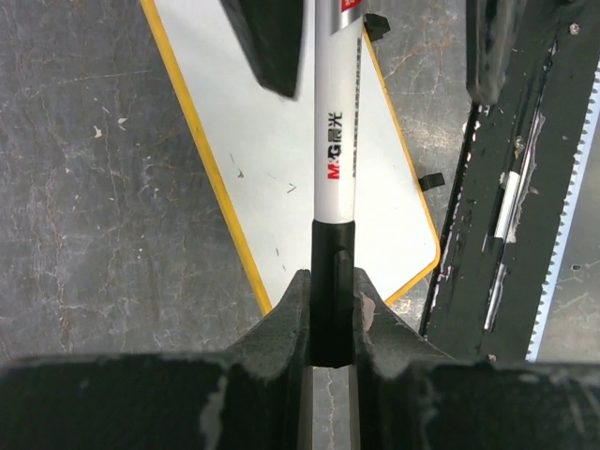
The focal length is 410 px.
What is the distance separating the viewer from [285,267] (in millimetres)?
259

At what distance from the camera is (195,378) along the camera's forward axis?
3.6 centimetres

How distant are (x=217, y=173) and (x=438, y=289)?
27.3cm

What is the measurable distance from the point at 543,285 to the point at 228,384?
0.451m

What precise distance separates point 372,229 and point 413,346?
0.248m

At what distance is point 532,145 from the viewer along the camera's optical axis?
1.294 ft

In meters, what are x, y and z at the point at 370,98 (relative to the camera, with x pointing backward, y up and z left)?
(-0.356, 0.112, -0.063)

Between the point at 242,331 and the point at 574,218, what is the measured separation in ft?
1.196

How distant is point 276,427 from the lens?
57 mm

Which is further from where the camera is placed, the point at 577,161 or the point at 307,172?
the point at 577,161

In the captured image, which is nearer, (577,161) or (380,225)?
(380,225)

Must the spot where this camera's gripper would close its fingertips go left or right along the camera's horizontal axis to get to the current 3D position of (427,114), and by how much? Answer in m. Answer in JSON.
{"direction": "right", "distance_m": 0.116}

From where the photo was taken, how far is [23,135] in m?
0.402

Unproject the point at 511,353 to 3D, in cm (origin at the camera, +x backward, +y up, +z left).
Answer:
(-41.0, -13.7, -22.5)

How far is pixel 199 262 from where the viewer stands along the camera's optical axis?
410mm

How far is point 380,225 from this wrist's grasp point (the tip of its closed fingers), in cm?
19.0

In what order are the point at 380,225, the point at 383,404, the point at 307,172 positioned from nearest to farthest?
the point at 383,404 → the point at 307,172 → the point at 380,225

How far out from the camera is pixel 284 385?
0.063 m

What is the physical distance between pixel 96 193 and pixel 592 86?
0.510 m

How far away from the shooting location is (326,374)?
1.372ft

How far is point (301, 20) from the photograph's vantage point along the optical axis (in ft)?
0.329

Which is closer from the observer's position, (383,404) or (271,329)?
(383,404)

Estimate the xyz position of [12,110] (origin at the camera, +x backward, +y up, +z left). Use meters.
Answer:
(-0.401, 0.107, 0.266)

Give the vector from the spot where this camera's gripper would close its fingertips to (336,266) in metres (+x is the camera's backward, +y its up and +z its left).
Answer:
(0.048, 0.009, 0.003)

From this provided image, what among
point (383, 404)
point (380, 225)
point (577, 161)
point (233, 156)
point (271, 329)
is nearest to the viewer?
point (383, 404)

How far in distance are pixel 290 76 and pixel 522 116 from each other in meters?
0.382

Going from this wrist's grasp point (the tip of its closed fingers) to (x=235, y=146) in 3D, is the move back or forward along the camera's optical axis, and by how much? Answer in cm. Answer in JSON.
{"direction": "forward", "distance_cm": 10.1}
